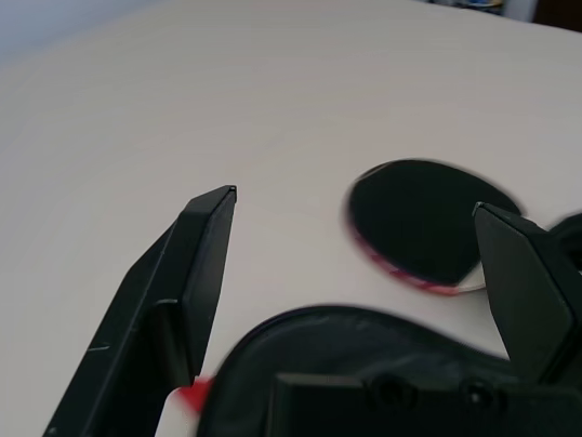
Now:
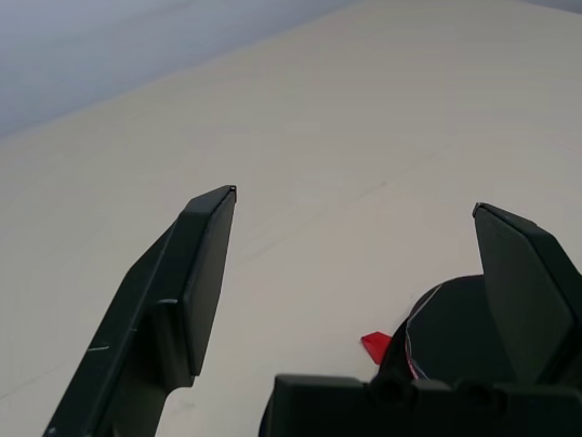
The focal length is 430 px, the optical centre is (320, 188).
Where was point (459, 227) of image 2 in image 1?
[291, 231]
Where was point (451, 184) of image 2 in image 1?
[282, 183]
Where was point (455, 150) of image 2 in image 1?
[286, 145]
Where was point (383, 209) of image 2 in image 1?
hidden
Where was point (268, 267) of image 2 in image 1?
[63, 323]
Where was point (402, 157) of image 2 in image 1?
[229, 159]
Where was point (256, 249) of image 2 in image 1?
[48, 301]
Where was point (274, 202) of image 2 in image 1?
[73, 236]
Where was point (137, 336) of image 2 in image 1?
on the gripper
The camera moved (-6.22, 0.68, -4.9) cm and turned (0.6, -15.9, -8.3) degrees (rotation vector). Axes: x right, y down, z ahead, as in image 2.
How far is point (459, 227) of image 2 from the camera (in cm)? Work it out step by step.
Same point in image 1: (291, 231)
Lens distortion: small
With the camera's turn undone = (291, 231) rotated by (-0.6, 15.9, 8.3) degrees = (405, 240)
Disparity in x = 405 - 459 = -54 px
Pixels from centre = 405 - 320 = 85 px
Depth = (focal length * move right - pixels from centre * move ahead) / disparity = (430 * (-6.22) - 85 * (-4.9)) / (-54) = (-2674.6 - (-416.5)) / (-54) = -2258.1 / (-54) = 41.8 cm
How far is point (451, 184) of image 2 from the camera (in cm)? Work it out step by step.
Same point in image 1: (282, 183)
Lens distortion: small
With the camera's turn undone = (282, 183) rotated by (-0.6, 15.9, 8.3) degrees = (403, 191)
Disparity in x = 403 - 451 = -48 px
Pixels from centre = 403 - 320 = 83 px
Depth = (focal length * move right - pixels from centre * move ahead) / disparity = (430 * (-6.22) - 83 * (-4.9)) / (-48) = (-2674.6 - (-406.7)) / (-48) = -2267.9 / (-48) = 47.2 cm
